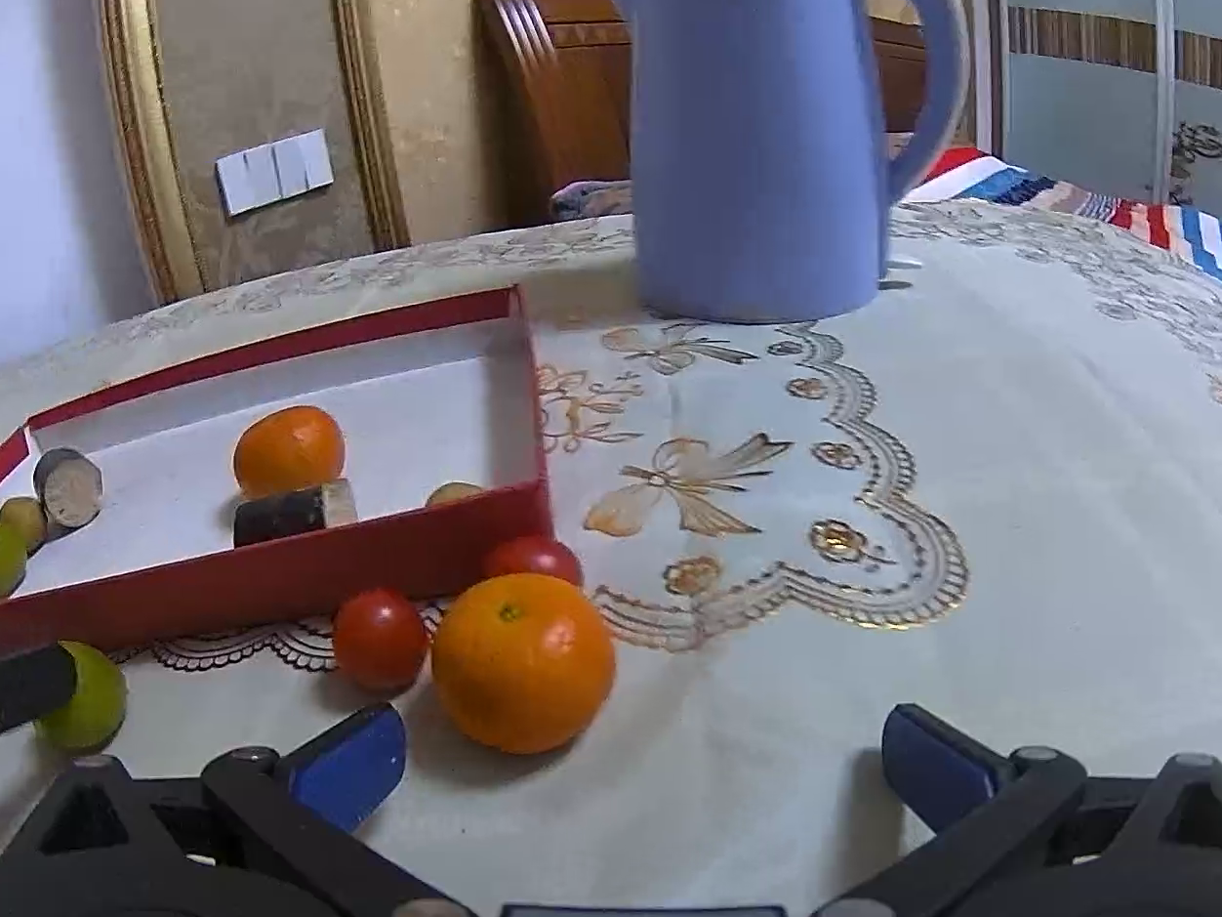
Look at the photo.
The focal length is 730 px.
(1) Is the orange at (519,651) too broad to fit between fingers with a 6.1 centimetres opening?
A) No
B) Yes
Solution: A) No
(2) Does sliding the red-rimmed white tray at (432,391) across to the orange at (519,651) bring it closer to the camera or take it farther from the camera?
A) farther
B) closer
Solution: B) closer
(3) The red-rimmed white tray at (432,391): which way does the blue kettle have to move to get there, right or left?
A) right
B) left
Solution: B) left
